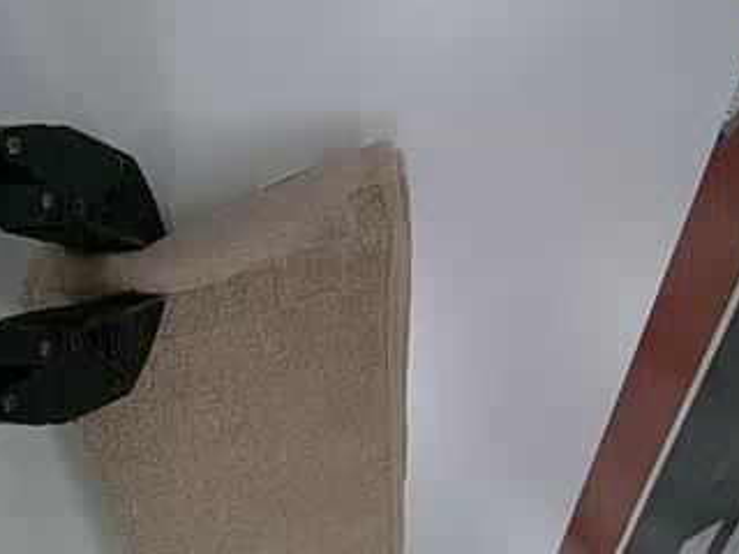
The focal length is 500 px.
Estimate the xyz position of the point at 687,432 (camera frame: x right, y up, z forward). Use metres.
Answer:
(1.779, -0.878, 2.933)

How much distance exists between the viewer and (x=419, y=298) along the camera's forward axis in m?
0.284

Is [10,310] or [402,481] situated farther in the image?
[402,481]

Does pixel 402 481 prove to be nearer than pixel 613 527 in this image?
Yes

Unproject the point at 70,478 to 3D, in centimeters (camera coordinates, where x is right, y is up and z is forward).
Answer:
(-13.5, -9.1, 21.4)

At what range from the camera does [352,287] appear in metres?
0.237

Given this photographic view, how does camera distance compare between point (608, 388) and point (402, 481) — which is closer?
point (402, 481)

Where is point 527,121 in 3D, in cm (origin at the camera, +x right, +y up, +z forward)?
(8.4, 8.4, 27.4)

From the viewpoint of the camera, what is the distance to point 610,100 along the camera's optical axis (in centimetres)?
30.1

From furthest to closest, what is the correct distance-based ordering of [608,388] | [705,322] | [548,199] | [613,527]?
[613,527] > [705,322] > [608,388] > [548,199]

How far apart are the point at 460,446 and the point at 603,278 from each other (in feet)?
0.521

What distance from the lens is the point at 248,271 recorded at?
20.9cm

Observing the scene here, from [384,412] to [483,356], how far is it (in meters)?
0.089

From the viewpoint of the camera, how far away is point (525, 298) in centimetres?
33.4

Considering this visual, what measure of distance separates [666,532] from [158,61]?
167.61 inches

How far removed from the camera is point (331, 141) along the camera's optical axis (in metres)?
0.219

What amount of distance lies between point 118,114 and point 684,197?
0.383 m

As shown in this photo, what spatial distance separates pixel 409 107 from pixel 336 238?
70mm

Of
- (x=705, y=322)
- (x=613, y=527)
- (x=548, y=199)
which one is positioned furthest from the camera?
(x=613, y=527)

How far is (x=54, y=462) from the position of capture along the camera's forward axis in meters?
0.208

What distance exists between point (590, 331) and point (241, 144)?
306mm

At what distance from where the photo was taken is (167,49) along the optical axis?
0.171m

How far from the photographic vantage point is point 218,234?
19.8 cm
